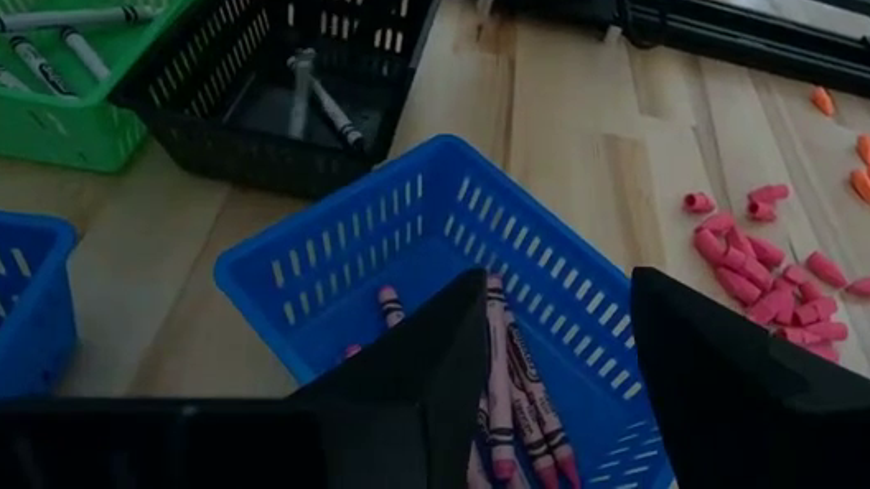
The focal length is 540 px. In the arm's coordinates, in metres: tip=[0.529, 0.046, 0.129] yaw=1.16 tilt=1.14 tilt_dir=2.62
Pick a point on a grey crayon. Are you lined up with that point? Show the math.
Grey crayon: at (127, 13)
Where the gripper would land if lowered vertically: (452, 481)
Gap right in the image ≈ -0.212 m
Gap up in the image ≈ 0.224 m
Image right, in the arm's axes = (cos(yaw), sin(yaw)) = (cos(1.16), sin(1.16)) = (0.399, 0.917)
Image up, in the arm's axes = (-sin(yaw), cos(yaw)) = (-0.917, 0.399)
Move = gap right × image right + gap up × image up = -0.212 × (0.399, 0.917) + 0.224 × (-0.917, 0.399) = (-0.290, -0.105) m
Goal = tip + move = (0.529, 0.046) + (-0.290, -0.105) = (0.239, -0.059) m
Distance to move = √((-0.290)² + (-0.105)²) = 0.308 m
Lined up (within 0.02 m)? 0.308 ≥ 0.02, so no
